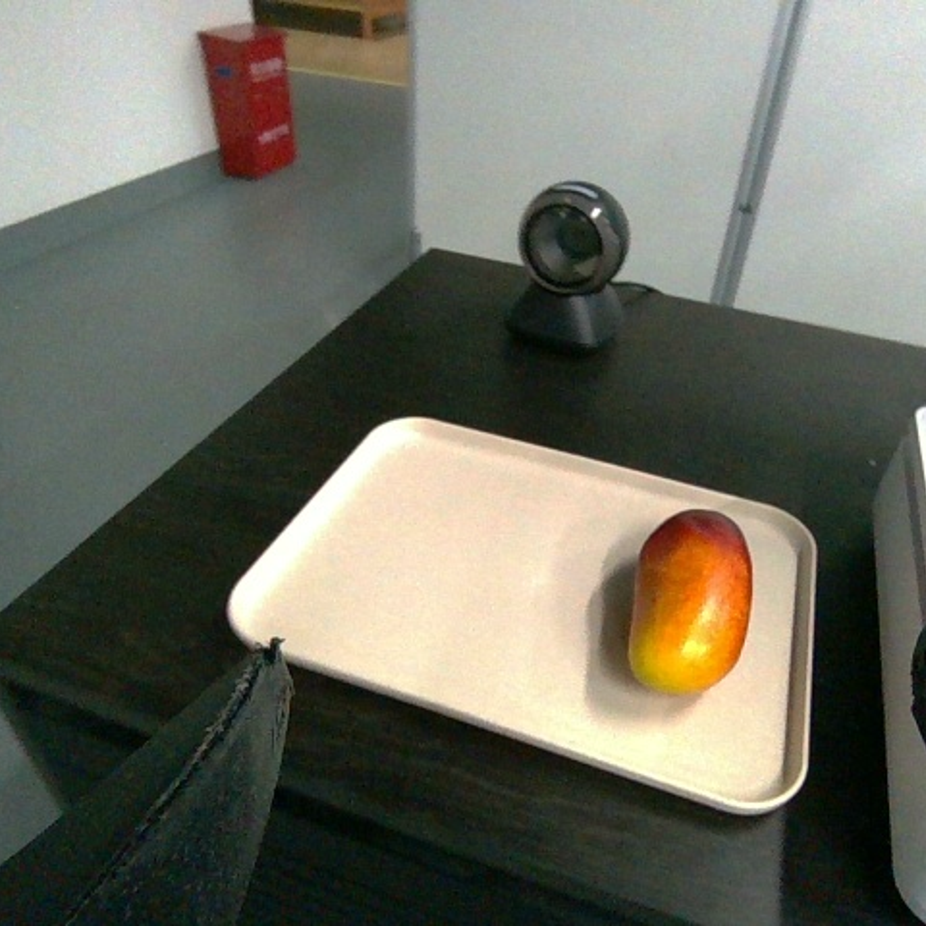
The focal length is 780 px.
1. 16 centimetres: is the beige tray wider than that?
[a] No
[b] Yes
b
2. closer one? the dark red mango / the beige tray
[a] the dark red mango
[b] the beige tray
a
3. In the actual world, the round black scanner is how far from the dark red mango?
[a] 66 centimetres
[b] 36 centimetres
b
